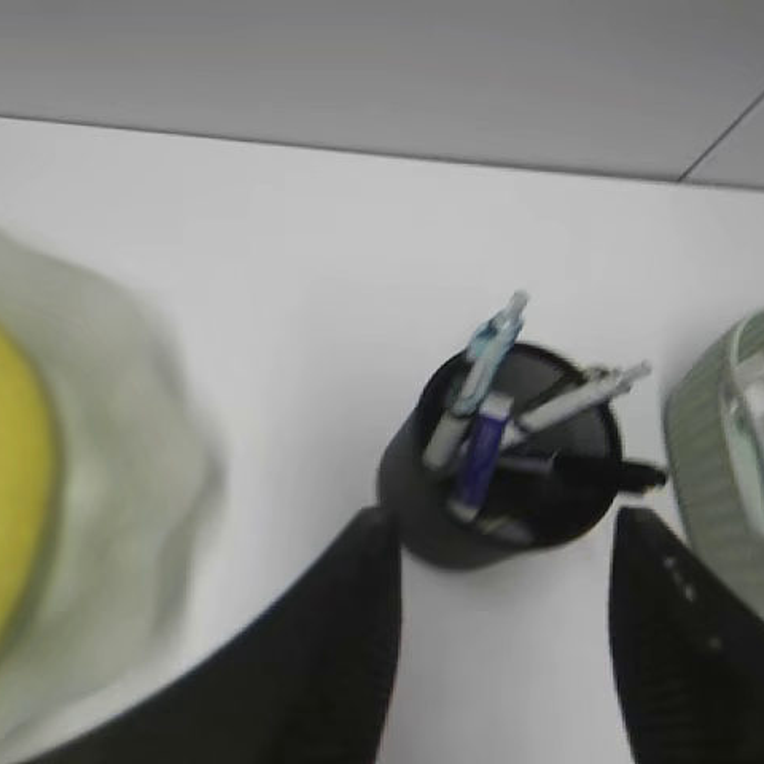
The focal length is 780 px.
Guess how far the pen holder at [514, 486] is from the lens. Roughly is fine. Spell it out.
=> Thirty-two centimetres.
